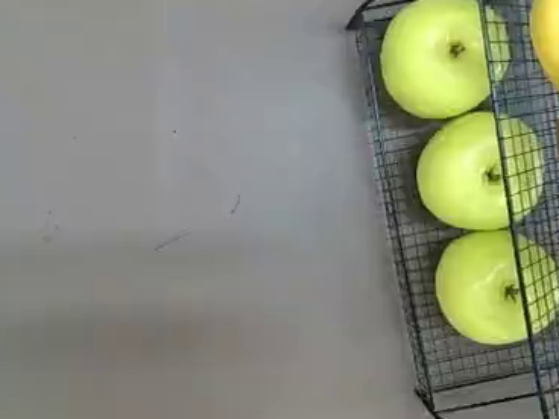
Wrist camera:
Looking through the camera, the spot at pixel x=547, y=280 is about 523 millimetres away.
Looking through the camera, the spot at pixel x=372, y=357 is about 618 millimetres away.
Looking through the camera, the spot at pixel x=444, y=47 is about 502 millimetres away.
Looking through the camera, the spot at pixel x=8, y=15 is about 590 millimetres away.
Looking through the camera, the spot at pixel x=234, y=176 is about 606 millimetres away.
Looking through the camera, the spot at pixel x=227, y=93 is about 602 millimetres away.
